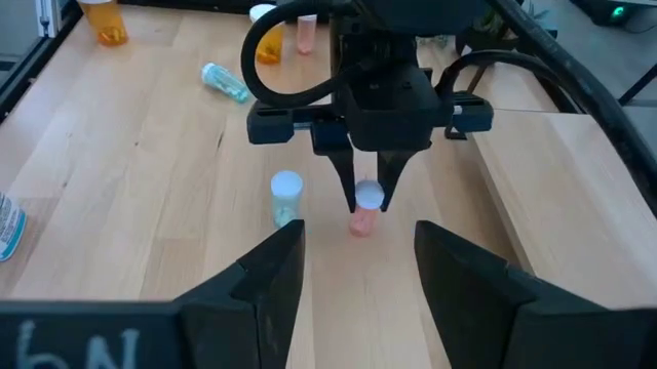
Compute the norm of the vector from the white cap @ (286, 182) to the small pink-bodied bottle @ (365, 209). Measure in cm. 7.1
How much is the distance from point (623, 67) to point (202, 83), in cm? 320.8
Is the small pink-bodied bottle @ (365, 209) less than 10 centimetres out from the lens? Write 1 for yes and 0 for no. 0
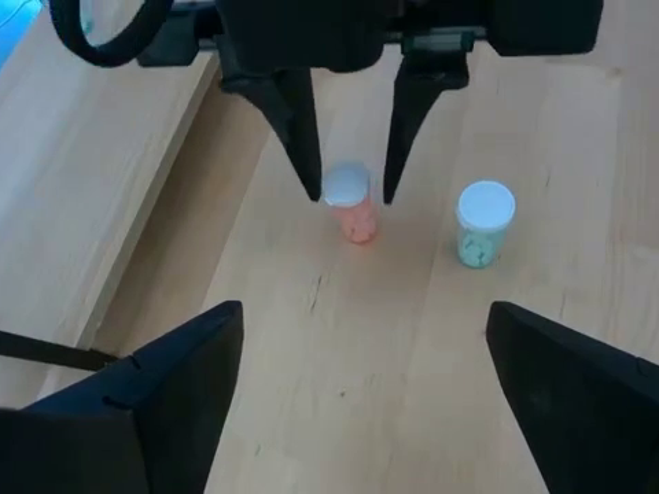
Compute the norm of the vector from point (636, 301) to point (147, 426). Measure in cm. 26.4
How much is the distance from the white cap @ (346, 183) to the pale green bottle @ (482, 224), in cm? 7.3
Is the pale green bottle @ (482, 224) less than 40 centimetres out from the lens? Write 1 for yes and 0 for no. 1
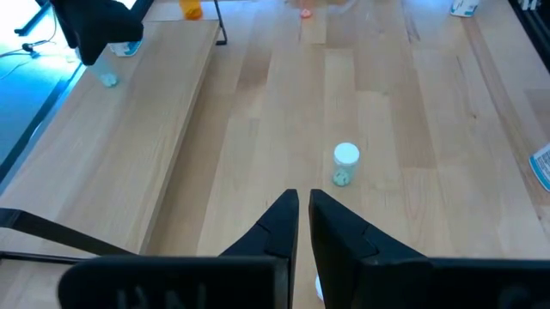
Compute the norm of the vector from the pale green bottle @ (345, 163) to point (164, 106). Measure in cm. 25.5
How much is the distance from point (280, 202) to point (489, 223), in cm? 32.1
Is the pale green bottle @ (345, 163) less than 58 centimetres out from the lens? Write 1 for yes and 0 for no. 1
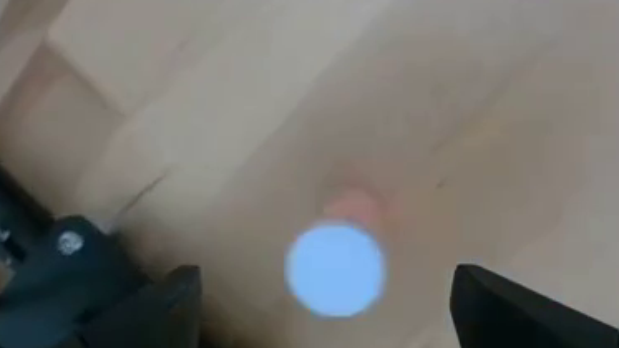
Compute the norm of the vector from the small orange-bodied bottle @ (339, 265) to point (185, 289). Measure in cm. 6.4
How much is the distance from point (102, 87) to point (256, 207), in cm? 8.0
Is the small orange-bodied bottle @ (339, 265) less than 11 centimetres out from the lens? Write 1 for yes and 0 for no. 0
